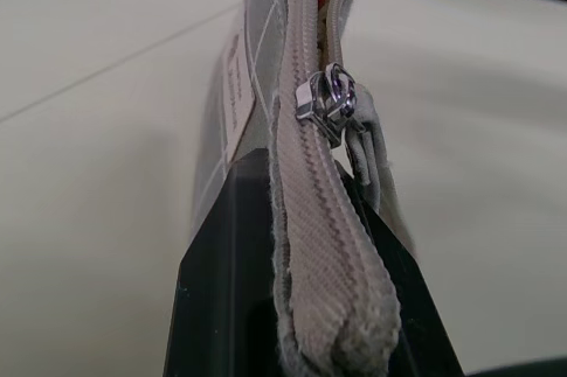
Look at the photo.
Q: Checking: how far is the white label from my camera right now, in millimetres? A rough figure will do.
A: 123 millimetres
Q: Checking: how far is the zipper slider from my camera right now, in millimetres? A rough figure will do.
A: 76 millimetres
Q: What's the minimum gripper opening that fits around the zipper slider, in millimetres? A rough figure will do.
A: 10 millimetres
